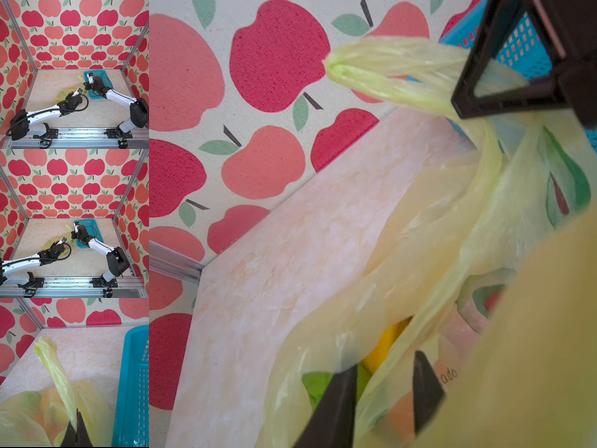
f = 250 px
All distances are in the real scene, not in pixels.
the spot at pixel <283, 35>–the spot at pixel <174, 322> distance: 60.8cm
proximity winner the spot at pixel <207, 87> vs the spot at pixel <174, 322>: The spot at pixel <207, 87>
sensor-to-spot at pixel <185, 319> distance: 61.1cm
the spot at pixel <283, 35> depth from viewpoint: 43.6cm
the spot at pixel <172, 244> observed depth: 62.4cm
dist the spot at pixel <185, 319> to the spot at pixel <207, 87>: 48.5cm
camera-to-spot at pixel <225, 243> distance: 66.2cm
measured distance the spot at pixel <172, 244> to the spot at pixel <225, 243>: 10.9cm
